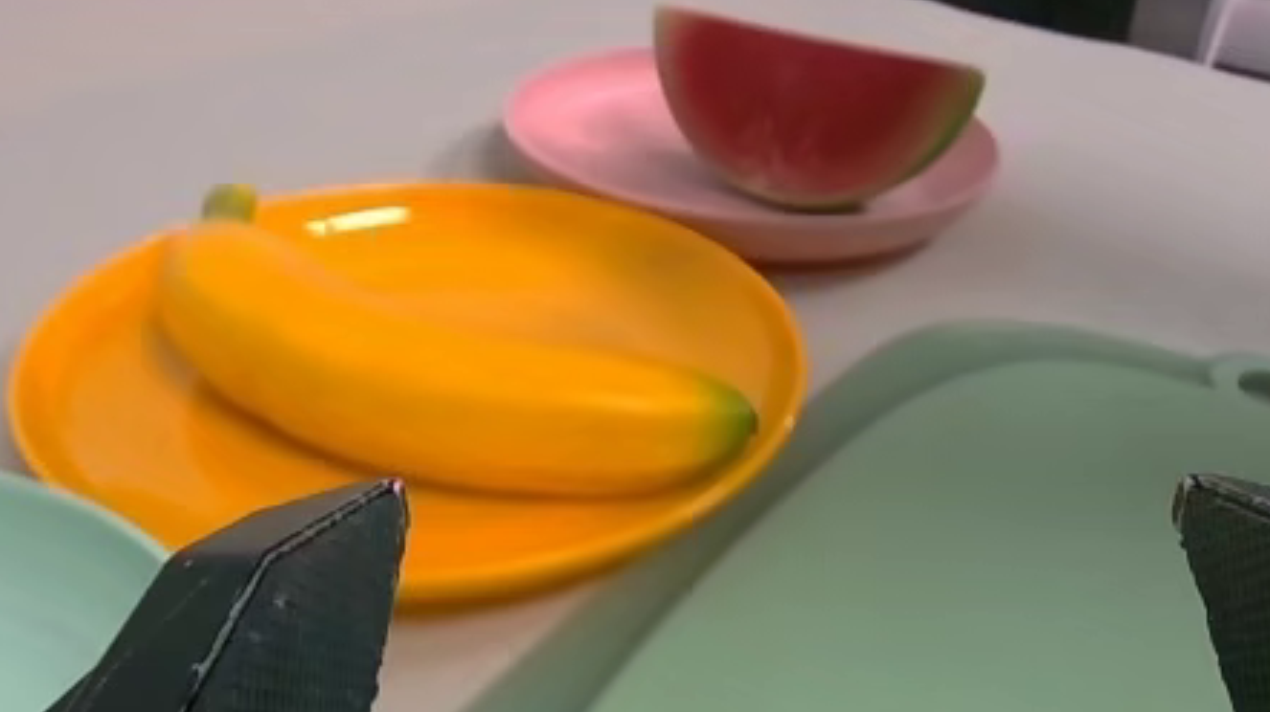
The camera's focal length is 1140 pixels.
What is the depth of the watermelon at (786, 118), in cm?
41.7
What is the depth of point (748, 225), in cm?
36.6
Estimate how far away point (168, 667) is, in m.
0.066
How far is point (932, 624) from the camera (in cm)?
23.7
